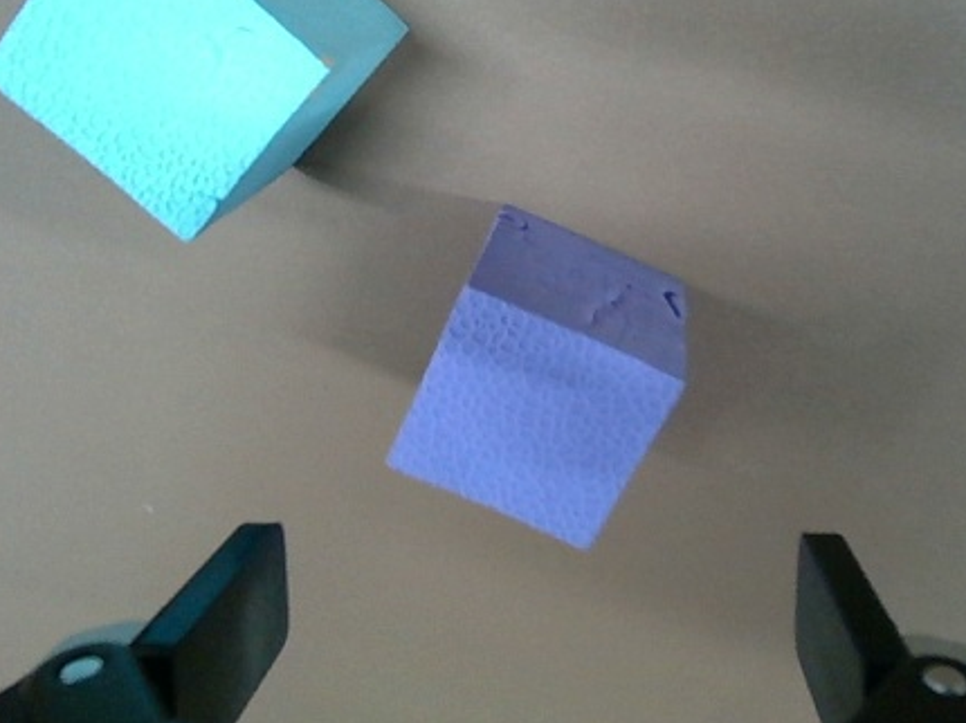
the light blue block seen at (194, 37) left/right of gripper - left
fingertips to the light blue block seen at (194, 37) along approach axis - 3cm
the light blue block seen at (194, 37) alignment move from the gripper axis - left: 8cm, up: 11cm
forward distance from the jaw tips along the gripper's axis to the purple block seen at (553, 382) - 5cm
